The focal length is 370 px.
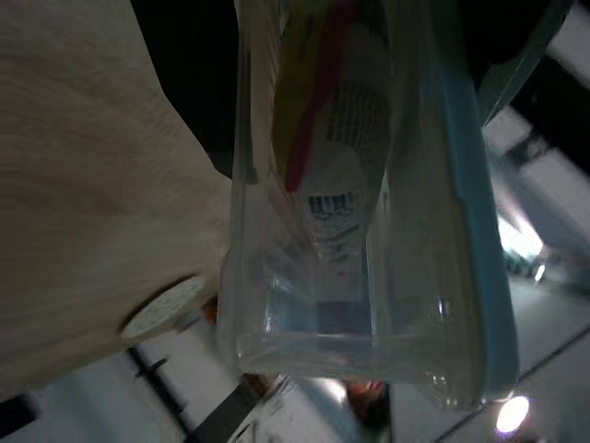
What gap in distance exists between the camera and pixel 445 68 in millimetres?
61

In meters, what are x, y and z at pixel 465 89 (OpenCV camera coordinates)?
(0.028, -0.021, 0.061)

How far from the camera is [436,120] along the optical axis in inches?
2.43

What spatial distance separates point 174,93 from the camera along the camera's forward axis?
0.07 metres

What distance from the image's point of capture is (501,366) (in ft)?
0.17

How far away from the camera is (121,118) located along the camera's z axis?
22.0cm

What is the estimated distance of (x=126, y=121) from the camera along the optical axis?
225 millimetres

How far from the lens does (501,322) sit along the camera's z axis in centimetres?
5.5

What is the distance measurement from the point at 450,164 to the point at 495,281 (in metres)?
0.02

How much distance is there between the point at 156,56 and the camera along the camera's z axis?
0.07 m

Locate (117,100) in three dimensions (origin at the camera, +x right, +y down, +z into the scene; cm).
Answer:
(-9.9, -6.5, 20.6)

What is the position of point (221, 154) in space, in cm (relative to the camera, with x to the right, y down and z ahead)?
(-1.6, -1.4, 8.3)

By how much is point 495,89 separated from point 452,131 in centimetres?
1.8

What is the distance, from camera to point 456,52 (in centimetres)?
6.2
